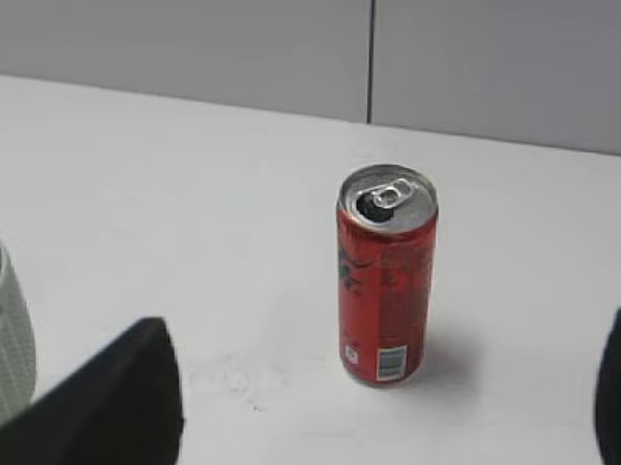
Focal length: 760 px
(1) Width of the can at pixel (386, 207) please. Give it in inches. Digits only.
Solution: 2
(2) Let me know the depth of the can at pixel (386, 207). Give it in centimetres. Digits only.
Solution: 40
